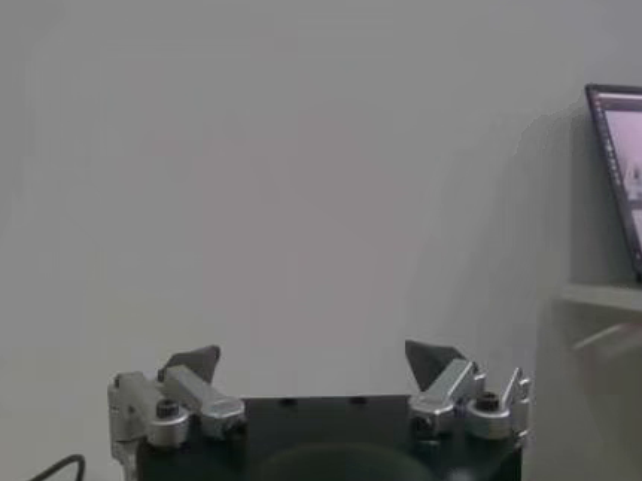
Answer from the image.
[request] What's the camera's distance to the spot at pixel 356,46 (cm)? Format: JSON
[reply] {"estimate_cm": 62.0}
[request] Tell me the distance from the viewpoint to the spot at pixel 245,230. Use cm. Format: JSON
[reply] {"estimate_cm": 57.9}
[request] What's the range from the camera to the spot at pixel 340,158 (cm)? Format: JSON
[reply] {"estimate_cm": 61.0}
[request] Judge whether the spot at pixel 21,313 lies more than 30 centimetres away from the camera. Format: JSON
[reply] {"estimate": true}
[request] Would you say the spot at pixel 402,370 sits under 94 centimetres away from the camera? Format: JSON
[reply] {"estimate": true}
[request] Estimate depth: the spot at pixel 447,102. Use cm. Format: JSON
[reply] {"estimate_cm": 64.5}
